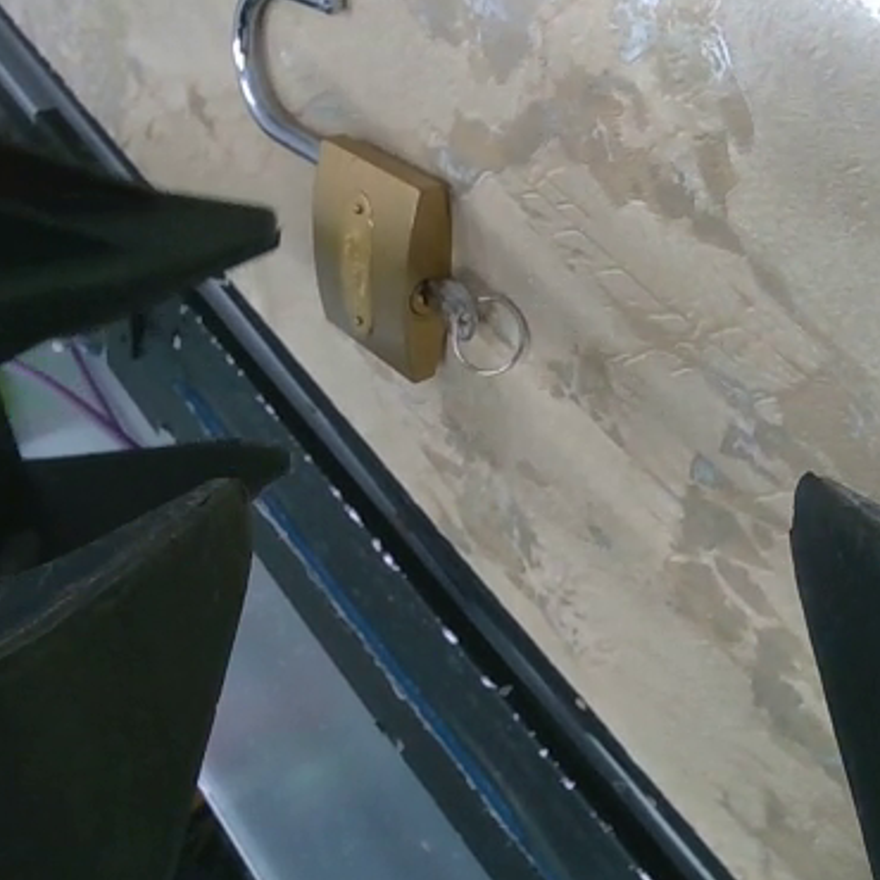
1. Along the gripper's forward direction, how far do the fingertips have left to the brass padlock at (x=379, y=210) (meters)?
Estimated 0.141 meters.
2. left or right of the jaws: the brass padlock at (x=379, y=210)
For the brass padlock at (x=379, y=210), it's left.
